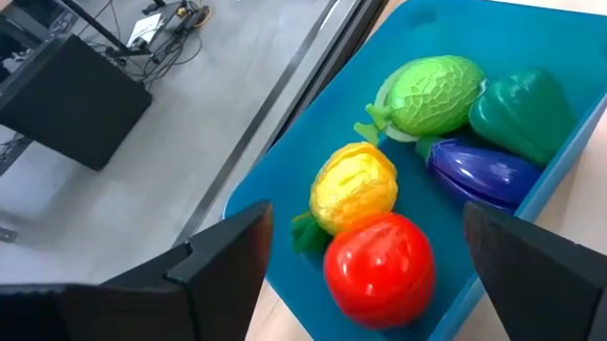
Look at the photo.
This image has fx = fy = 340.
If I flick the teal tupperware sideways toward whichever left-or-right border of the image is farthest, does it go right or left? Left.
After a left-right flip of the picture, where would the teal tupperware sit relative to the yellow fruit seen at <354, 186>: right or left? Left.
Is it accurate to tell a viewer of this photo that the green pepper seen at <524, 115> sits on the left side of the red tomato seen at <380, 269>? No.
If a right-to-left scan line sweeps across the photo, does it pass the gripper before or after the purple eggplant? After.
Putting the green pepper seen at <524, 115> into the spot the yellow fruit seen at <354, 186> currently occupies means moving it which way in the image, left or right? Left.
Scanning the photo from top to bottom, do you reach the yellow fruit seen at <354, 186> before the teal tupperware? No.
